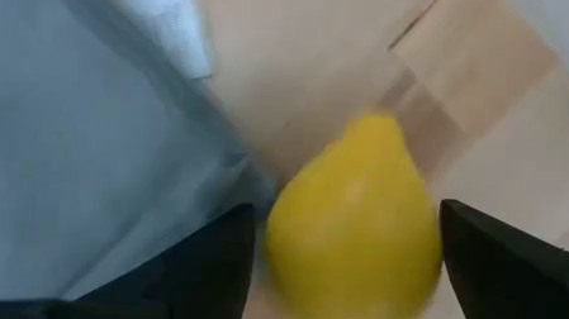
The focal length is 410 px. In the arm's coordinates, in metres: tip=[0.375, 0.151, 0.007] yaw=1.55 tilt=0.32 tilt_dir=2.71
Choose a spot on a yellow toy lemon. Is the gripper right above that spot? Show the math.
Yellow toy lemon: pixel (351, 231)
Going straight down, the gripper lands at: (344, 220)
Error right in the picture ≈ -0.003 m
Error up in the picture ≈ 0.003 m
Picture right, in the arm's axes = (cos(yaw), sin(yaw)) = (cos(1.55), sin(1.55)) = (0.021, 1.000)
Picture up, in the arm's axes = (-sin(yaw), cos(yaw)) = (-1.000, 0.021)
Move = error right * picture right + error up * picture up = -0.003 * (0.021, 1.000) + 0.003 * (-1.000, 0.021) = (-0.003, -0.003) m
Goal = tip + move = (0.375, 0.151) + (-0.003, -0.003) = (0.372, 0.148) m
Length of the move = sqrt((-0.003)^2 + (-0.003)^2) = 0.004 m
Lined up (within 0.02 m)? 0.004 < 0.02, so yes
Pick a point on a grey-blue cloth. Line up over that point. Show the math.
Grey-blue cloth: pixel (72, 158)
Going straight down, the gripper lands at: (344, 220)
Error right in the picture ≈ -0.068 m
Error up in the picture ≈ 0.018 m
Picture right, in the arm's axes = (cos(yaw), sin(yaw)) = (cos(1.55), sin(1.55)) = (0.021, 1.000)
Picture up, in the arm's axes = (-sin(yaw), cos(yaw)) = (-1.000, 0.021)
Move = error right * picture right + error up * picture up = -0.068 * (0.021, 1.000) + 0.018 * (-1.000, 0.021) = (-0.019, -0.068) m
Goal = tip + move = (0.375, 0.151) + (-0.019, -0.068) = (0.356, 0.083) m
Length of the move = sqrt((-0.019)^2 + (-0.068)^2) = 0.071 m
Lined up before the move (within 0.02 m)? 0.071 >= 0.02, so no
